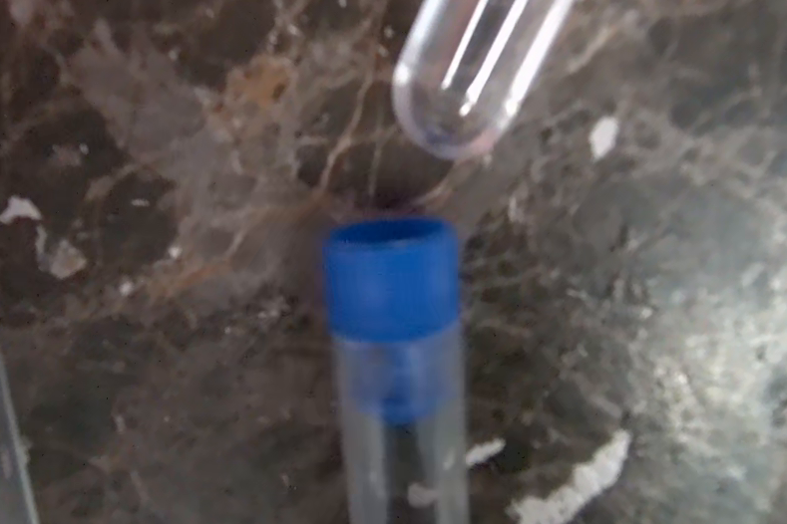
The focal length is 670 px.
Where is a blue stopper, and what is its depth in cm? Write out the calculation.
Location: (389, 260)
Edge pixels: (325, 285), (456, 276)
Apparent size = sqrt((456 - 325)**2 + (285 - 276)**2) = 131 px
Physical size ~ 1.5 cm
Depth = focal length * physical size / apparent size = 670 * 1.5 / 131 = 7.7 cm
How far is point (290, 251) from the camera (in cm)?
8.6
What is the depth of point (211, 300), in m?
0.088
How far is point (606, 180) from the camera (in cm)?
8.0
